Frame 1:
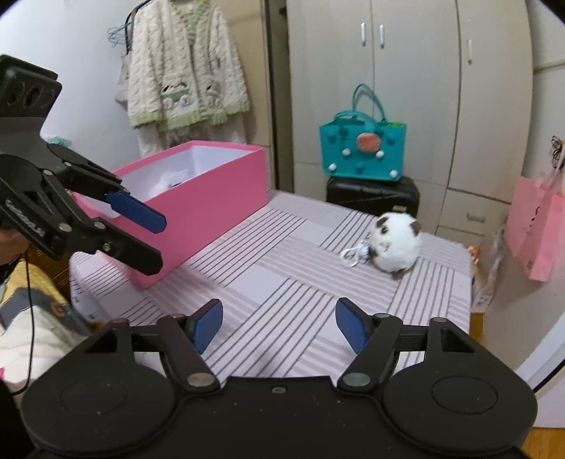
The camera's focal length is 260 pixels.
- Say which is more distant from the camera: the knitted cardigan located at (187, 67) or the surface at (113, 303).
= knitted cardigan located at (187, 67)
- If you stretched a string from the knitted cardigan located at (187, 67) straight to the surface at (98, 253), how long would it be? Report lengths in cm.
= 86.0
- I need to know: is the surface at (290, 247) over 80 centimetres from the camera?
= No.
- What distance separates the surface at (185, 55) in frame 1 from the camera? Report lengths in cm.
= 80.7
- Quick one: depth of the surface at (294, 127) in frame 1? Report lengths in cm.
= 104.2
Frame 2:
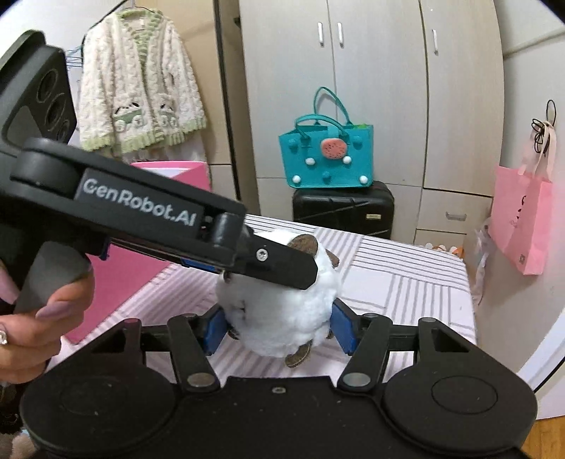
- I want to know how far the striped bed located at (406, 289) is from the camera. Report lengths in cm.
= 25.6
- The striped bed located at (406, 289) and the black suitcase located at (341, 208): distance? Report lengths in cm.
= 58.3
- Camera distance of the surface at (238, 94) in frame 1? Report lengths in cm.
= 102.8
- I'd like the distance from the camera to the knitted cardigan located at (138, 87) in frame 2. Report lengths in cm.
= 76.3
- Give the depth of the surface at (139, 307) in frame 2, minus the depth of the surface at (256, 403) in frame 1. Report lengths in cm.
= 20.6
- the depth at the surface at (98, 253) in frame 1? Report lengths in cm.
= 37.2
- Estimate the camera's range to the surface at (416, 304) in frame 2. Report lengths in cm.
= 23.6
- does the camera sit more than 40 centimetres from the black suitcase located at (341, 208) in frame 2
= Yes.
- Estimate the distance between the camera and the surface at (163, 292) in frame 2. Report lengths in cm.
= 27.8
